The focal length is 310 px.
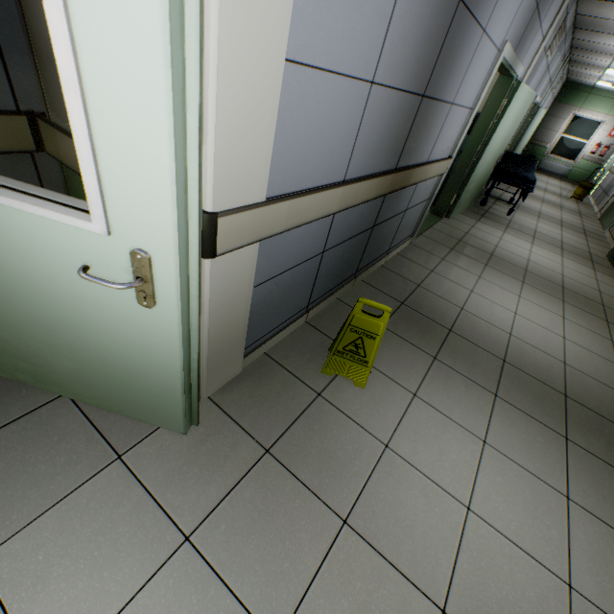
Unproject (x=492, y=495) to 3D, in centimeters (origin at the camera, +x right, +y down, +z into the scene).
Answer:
(105, 106, 173)

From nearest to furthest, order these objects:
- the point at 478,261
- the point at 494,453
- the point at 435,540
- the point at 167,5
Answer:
the point at 167,5 → the point at 435,540 → the point at 494,453 → the point at 478,261

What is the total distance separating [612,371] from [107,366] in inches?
164

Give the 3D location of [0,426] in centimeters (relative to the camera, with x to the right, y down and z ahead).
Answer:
(-145, 57, 145)

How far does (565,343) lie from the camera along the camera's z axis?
3.15 metres

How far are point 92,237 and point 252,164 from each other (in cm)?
59

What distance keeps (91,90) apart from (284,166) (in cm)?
75

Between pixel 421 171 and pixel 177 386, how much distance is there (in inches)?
107

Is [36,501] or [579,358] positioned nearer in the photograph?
[36,501]

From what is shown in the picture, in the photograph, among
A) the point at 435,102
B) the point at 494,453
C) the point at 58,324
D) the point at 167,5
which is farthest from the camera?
the point at 435,102

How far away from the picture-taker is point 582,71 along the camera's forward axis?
991 centimetres

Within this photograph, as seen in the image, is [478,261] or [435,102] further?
[478,261]

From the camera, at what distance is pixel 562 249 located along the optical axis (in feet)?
18.6

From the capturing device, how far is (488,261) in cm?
442

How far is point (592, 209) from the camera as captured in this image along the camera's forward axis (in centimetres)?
974

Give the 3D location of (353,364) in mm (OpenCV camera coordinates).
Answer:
(311, 381, 2049)

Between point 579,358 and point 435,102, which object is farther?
point 579,358

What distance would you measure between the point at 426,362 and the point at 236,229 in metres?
1.91

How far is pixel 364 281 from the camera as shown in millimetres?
3217

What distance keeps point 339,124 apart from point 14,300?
5.22 feet

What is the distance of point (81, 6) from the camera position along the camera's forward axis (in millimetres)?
614

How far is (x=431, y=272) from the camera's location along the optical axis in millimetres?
3725

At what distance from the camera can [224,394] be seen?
184 cm
